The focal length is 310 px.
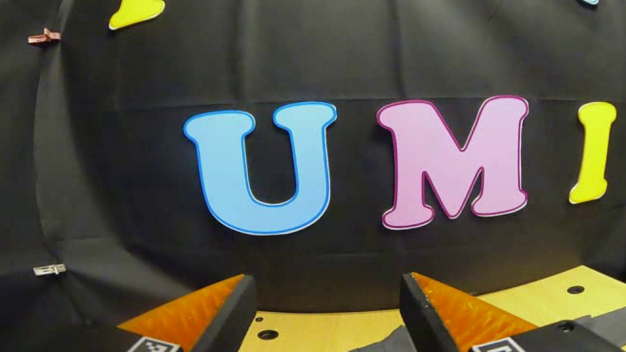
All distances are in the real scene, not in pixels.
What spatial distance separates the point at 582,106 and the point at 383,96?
21.26 inches

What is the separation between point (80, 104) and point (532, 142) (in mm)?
1148

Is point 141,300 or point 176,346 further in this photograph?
point 141,300

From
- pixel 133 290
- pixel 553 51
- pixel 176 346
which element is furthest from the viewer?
pixel 133 290

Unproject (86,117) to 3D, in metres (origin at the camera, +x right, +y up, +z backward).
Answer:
(-0.600, 0.150, -0.627)

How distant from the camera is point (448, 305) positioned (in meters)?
0.107

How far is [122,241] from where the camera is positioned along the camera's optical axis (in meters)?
0.697

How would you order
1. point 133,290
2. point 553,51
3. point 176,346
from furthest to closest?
point 133,290
point 553,51
point 176,346

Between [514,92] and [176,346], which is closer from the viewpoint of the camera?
[176,346]

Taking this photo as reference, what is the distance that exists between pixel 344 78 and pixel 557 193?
24.88 inches

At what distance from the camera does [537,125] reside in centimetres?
56.9

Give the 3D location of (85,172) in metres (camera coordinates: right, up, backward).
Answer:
(-0.604, -0.009, -0.647)

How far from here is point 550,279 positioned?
673 mm

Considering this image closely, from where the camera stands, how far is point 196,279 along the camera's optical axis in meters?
0.750

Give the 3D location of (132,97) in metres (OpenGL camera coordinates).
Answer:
(-0.438, 0.198, -0.618)

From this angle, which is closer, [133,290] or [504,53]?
[504,53]

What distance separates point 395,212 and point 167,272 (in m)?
0.624

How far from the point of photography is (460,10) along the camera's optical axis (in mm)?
550

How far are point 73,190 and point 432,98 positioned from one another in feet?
3.018

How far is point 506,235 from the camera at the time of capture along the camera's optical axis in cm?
63.1

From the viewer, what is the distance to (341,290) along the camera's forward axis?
727mm

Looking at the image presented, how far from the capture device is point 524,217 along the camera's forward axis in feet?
2.031

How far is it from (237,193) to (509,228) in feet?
2.129
